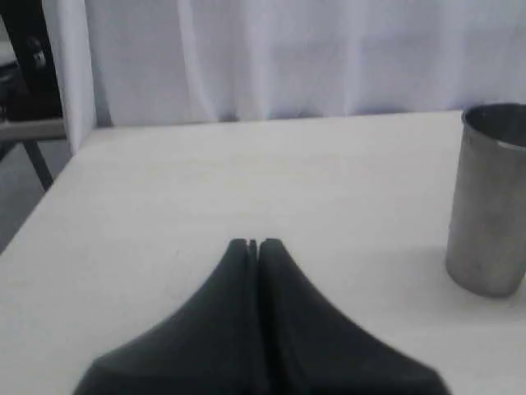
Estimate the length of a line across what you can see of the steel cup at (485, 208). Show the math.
Actual size ≈ 16.0 cm
Edge pixels: (485, 104), (485, 295)
Size in pixels = 295 - 104 = 191 px
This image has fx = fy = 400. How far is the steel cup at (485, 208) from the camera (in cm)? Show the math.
Depth = focal length · actual size / size in pixels = 400 · 16.0 / 191 = 33.5 cm
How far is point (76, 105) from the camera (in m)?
0.602
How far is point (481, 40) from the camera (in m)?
0.635
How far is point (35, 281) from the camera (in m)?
0.385
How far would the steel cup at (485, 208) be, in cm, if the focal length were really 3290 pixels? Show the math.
Depth = focal length · actual size / size in pixels = 3290 · 16.0 / 191 = 275.6 cm
